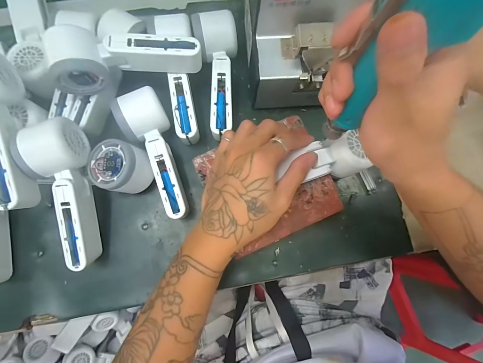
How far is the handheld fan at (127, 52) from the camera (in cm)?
30.5
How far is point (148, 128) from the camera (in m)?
0.297
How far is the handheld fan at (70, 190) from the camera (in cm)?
29.5
